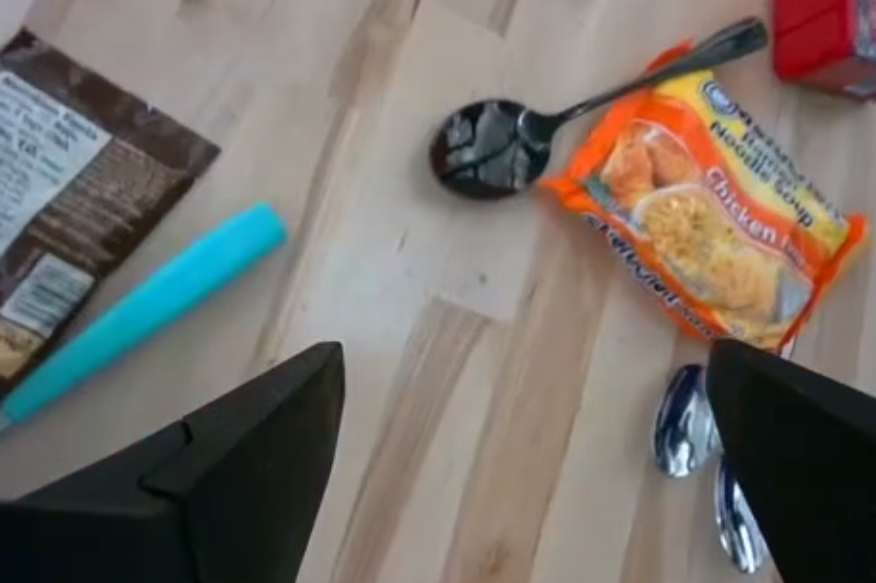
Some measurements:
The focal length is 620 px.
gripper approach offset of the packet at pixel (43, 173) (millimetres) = 115
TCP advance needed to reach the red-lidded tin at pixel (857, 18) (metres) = 0.243
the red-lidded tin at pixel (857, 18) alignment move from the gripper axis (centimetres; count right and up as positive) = 18.7, 6.3
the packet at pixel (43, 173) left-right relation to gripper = left
